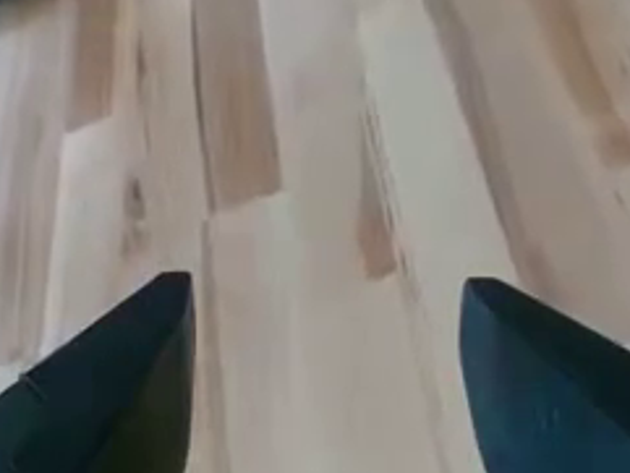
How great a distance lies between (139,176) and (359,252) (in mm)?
143

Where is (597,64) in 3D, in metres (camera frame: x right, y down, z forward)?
(0.117, -0.073, 0.357)

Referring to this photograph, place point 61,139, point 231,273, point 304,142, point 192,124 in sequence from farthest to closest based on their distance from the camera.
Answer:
point 61,139
point 192,124
point 304,142
point 231,273

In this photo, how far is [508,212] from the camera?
13.19 inches

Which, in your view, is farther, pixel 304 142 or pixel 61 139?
pixel 61 139

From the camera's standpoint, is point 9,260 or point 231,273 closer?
point 231,273

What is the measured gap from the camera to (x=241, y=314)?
36.2 centimetres

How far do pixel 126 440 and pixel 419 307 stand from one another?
0.265m

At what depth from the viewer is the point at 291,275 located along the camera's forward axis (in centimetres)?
36.3

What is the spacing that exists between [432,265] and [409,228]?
0.022 m

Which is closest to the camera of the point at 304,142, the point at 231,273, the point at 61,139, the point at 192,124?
the point at 231,273

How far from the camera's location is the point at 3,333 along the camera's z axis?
1.363 ft

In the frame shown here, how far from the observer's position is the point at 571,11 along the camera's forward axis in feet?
1.241

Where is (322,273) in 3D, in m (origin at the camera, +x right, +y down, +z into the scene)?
(0.002, 0.015, 0.355)

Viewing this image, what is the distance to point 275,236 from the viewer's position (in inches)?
14.89

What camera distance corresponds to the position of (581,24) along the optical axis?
37.2cm

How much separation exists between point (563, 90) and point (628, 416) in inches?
11.96

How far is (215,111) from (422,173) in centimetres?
13.2

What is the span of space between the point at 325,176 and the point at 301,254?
41 mm

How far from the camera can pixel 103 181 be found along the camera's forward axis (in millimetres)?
448

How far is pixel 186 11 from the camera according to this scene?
1.650 ft

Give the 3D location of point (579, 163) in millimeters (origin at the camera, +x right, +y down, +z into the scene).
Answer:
(102, -29, 335)
